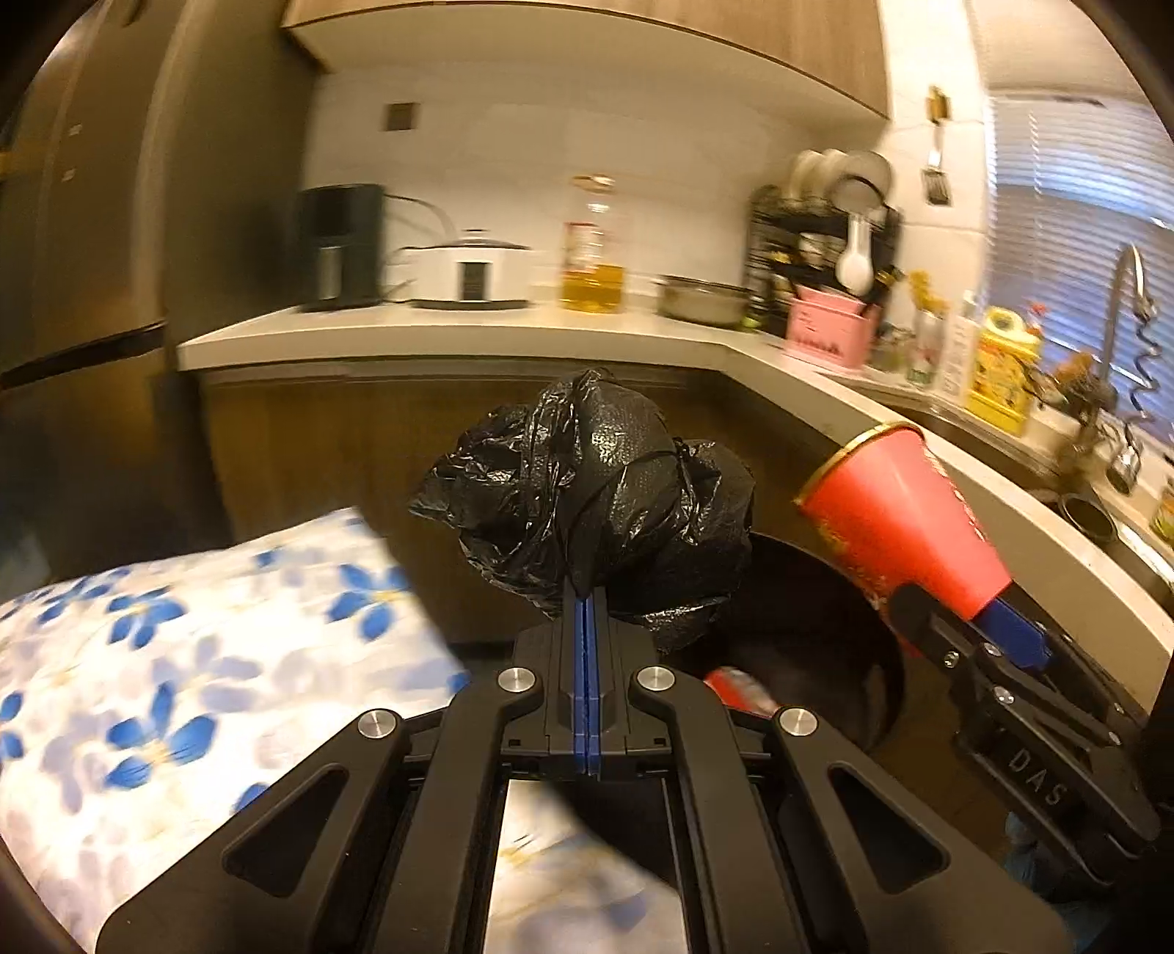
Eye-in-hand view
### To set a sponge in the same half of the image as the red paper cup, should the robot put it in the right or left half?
right

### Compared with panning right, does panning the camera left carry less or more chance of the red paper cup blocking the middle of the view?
less

